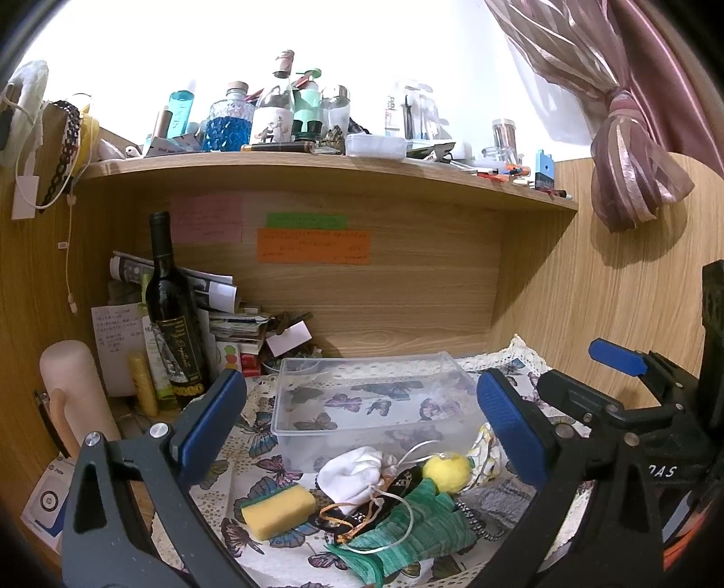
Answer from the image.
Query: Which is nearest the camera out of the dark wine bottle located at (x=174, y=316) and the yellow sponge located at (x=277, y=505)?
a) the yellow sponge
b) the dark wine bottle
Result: a)
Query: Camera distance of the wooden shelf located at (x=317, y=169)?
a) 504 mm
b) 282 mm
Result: b)
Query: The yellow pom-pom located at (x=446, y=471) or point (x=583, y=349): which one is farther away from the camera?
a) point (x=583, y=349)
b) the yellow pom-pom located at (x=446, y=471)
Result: a)
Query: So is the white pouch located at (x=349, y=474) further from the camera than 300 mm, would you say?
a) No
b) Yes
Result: a)
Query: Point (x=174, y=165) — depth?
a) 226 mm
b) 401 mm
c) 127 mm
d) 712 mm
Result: a)
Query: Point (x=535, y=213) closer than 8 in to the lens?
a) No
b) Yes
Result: a)
